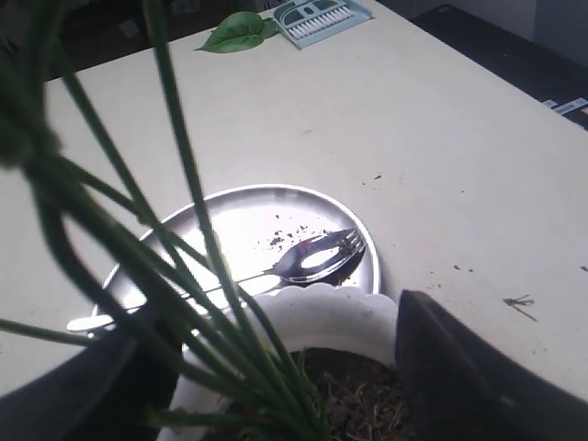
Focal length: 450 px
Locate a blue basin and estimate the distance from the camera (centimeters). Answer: blue basin not visible
Find any soil and give the pixel. Answer: (359, 387)
